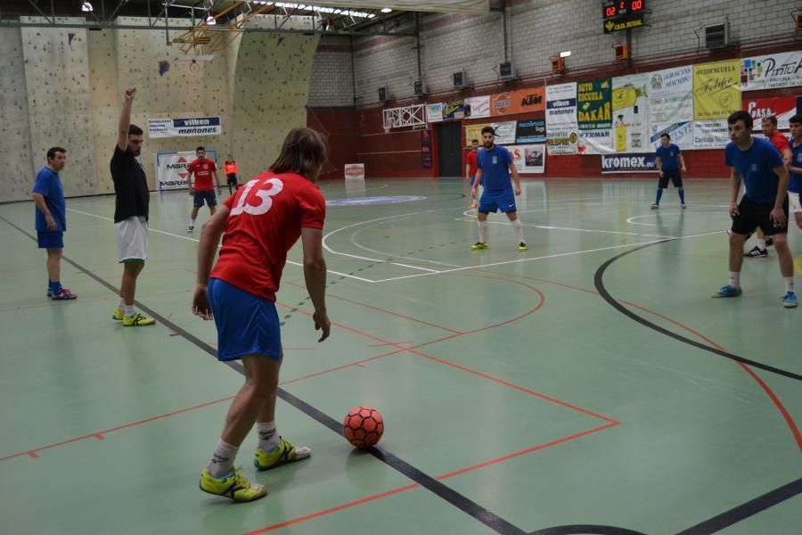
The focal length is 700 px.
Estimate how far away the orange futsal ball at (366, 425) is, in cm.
418.8
